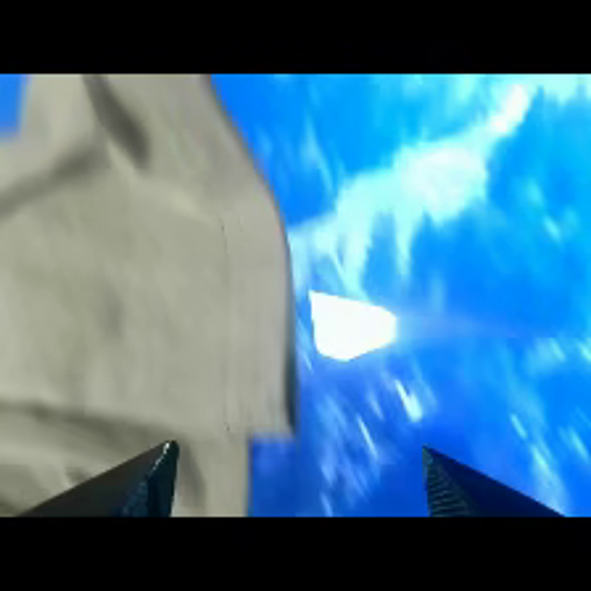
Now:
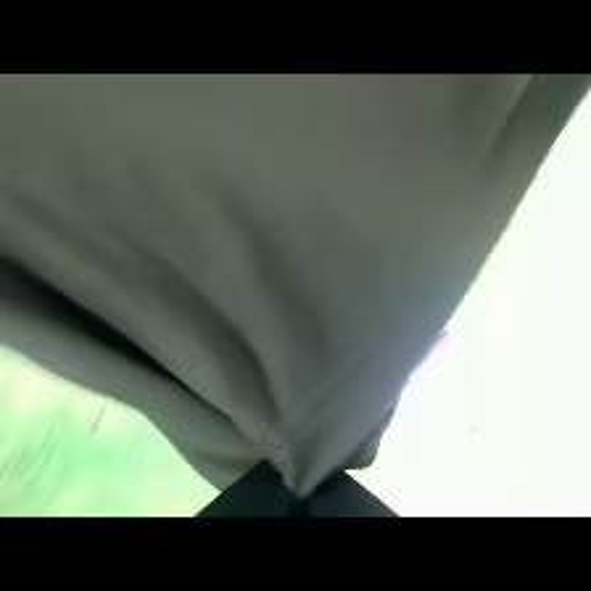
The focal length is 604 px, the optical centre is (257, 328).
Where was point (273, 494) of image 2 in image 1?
on the gripper
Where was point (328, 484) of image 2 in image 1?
on the gripper
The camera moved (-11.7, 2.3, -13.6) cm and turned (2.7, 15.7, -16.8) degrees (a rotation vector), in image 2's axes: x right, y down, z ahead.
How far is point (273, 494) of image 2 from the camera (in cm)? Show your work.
Same point in image 1: it moves with the camera, so can't triangulate
Estimated depth ≈ 14.9 cm
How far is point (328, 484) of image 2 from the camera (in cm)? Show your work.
Same point in image 1: it moves with the camera, so can't triangulate
Estimated depth ≈ 15.2 cm
